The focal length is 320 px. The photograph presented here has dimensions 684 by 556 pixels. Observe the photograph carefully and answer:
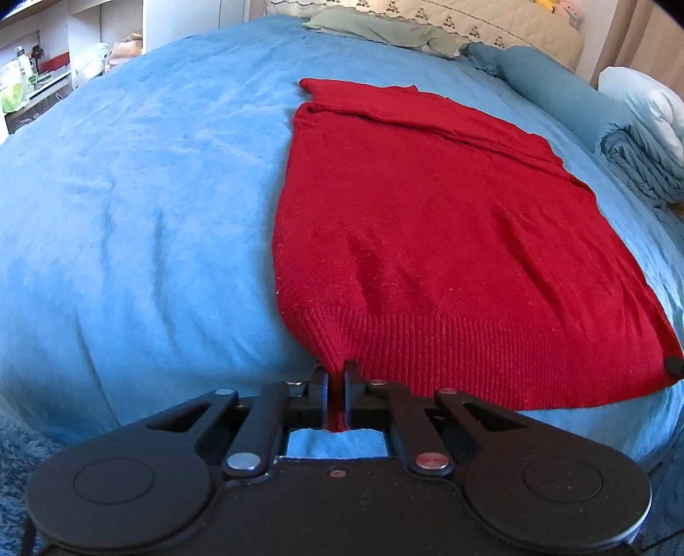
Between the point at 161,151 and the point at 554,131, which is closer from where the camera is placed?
the point at 161,151

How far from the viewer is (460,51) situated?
46.26 inches

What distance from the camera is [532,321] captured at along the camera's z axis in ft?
0.59

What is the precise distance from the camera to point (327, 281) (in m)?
0.17

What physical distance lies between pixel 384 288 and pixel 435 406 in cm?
9.1

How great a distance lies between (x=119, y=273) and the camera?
152 millimetres

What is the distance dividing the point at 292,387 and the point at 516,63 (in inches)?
55.12

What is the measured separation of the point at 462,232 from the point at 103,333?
24.6cm

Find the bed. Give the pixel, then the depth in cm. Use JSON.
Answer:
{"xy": [128, 213], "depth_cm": 18.0}

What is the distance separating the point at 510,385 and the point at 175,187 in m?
0.26

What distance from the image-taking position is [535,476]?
0.05 m

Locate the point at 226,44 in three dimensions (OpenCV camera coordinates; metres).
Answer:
(-0.273, -0.617, 0.554)

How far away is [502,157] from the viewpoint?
0.36m

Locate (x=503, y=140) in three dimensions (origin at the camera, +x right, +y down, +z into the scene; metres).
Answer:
(0.258, -0.246, 0.403)

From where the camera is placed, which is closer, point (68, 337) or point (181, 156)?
point (68, 337)

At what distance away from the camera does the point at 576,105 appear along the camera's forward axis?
584mm

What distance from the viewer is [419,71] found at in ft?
2.15

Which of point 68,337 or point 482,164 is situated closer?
point 68,337
